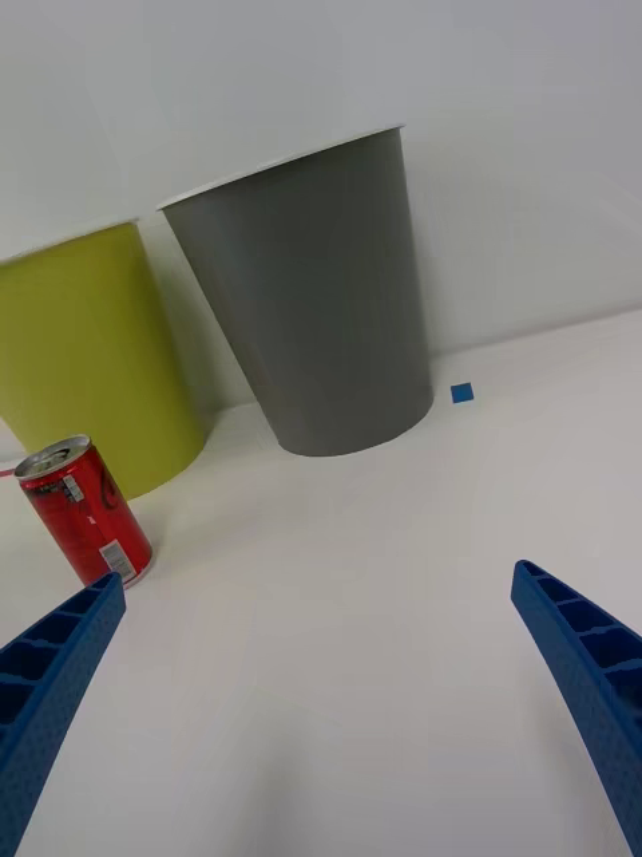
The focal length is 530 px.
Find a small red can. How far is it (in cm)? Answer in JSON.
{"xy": [88, 516], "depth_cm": 34.2}
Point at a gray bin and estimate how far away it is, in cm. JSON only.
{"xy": [323, 309], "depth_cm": 38.9}
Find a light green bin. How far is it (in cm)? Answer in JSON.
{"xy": [83, 355], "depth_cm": 43.4}
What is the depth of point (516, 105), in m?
0.470
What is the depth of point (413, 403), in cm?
45.8
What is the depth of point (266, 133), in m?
0.497
